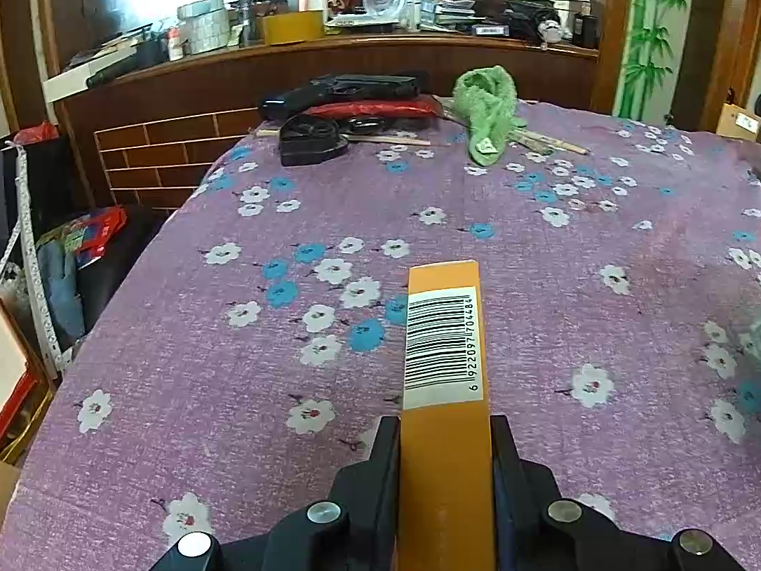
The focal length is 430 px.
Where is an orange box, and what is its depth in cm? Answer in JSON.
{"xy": [445, 539], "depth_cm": 9.2}
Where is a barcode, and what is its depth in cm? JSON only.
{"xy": [440, 346], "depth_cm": 12.4}
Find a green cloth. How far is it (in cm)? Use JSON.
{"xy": [483, 95], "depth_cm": 43.0}
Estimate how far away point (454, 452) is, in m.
0.103
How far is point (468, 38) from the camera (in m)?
0.599
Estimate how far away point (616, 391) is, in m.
0.198
